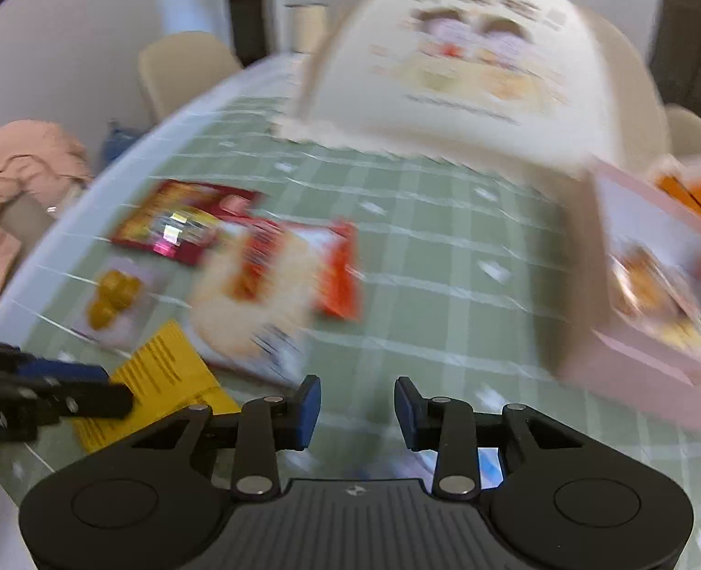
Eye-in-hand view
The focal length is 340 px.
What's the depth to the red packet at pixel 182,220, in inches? Approximately 10 inches.
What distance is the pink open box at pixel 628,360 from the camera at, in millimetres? Approximately 143 millimetres.
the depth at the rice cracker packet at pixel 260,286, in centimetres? Approximately 20 centimetres.
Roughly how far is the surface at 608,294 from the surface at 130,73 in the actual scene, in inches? Approximately 91 inches.
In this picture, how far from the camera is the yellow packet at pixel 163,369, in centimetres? Approximately 16 centimetres.
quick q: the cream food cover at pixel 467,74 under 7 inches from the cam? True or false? False.
